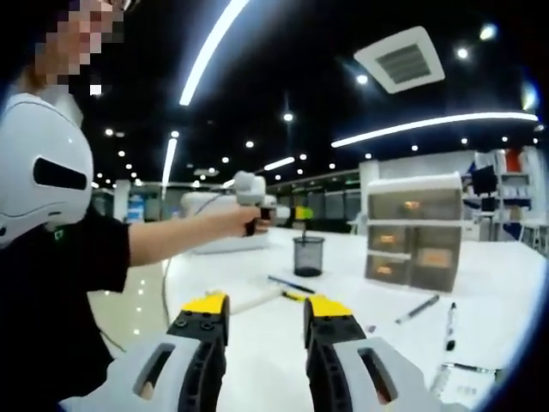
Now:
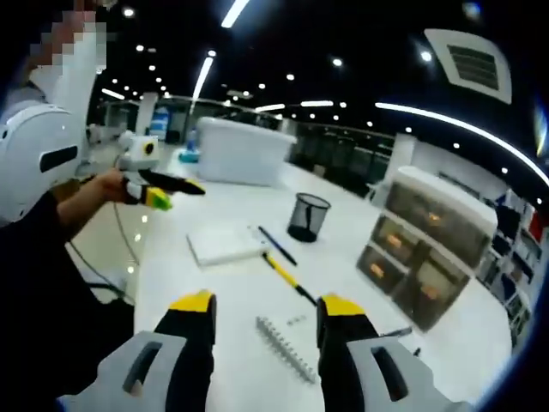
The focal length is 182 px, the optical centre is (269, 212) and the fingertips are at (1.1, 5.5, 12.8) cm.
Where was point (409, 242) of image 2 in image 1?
[400, 232]
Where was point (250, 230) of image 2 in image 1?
[262, 280]
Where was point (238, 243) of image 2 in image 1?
[256, 291]
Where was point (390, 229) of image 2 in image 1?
[380, 232]
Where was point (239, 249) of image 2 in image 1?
[260, 293]
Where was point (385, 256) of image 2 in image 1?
[386, 255]
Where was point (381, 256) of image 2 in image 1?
[382, 257]
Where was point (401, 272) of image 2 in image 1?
[405, 259]
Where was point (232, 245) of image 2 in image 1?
[252, 291]
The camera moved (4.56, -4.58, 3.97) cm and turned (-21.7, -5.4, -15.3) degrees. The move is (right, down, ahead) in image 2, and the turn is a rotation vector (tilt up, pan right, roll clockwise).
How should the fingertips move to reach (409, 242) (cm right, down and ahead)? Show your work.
Same point in image 1: (400, 232)
Lens distortion: too large to triangulate
Estimated depth: about 24.7 cm
Right of the camera: about 24.7 cm
Down from the camera: about 5.3 cm
Offset = (right, down, depth) - fingertips = (24.7, 5.3, 24.7) - (1.1, 5.5, 12.8) = (23.6, -0.2, 11.9) cm
Between the fingers? no
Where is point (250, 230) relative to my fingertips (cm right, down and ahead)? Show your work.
Same point in image 1: (262, 280)
Lens distortion: too large to triangulate
Estimated depth: about 38.3 cm
Right of the camera = (x - centre x) * depth / focal length = (250 - 269) * 38.3 / 182 = -4.0 cm
Down from the camera = (y - centre y) * depth / focal length = (230 - 212) * 38.3 / 182 = 3.8 cm
Offset = (right, down, depth) - fingertips = (-4.0, 3.8, 38.3) - (1.1, 5.5, 12.8) = (-5.1, -1.7, 25.5) cm
Between the fingers? no
